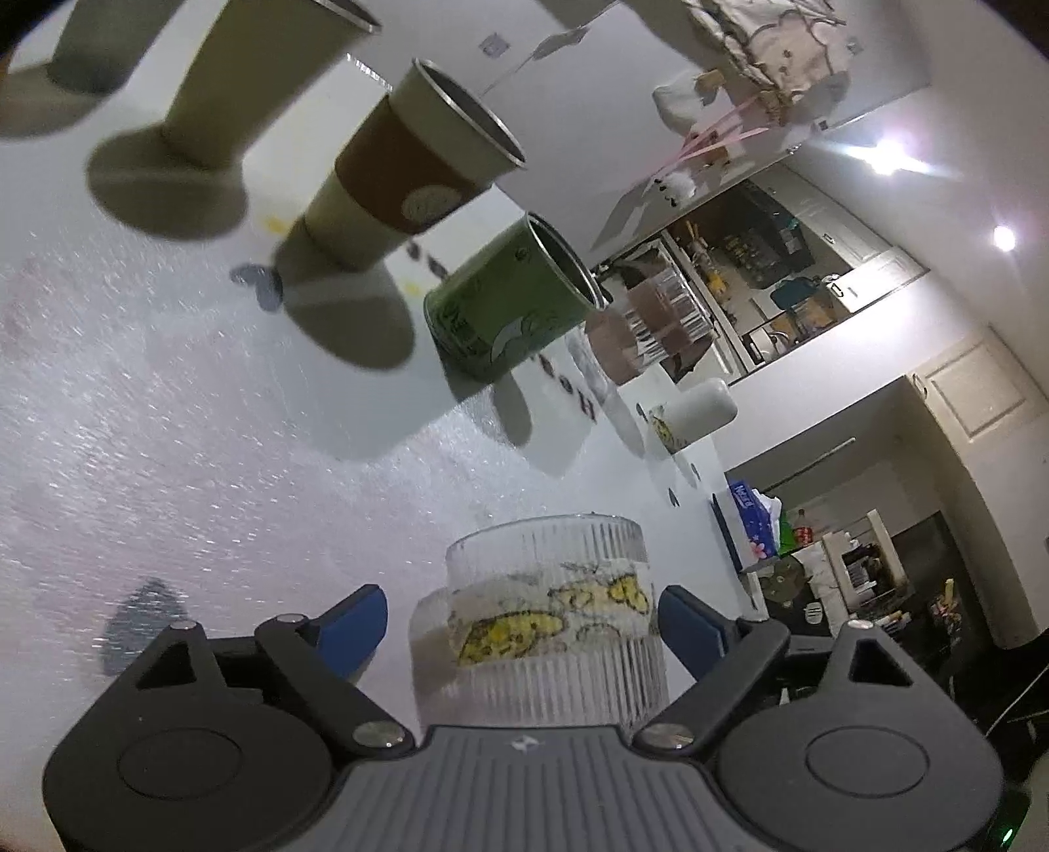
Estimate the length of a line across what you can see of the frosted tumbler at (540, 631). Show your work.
Physical size ≈ 6.4 cm
Edges: (451, 642), (655, 617)
Size in the image = √((655 - 451)² + (642 - 617)²) = 206 px
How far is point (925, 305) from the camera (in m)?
1.471
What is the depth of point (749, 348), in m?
2.155
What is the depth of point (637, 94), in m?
0.874
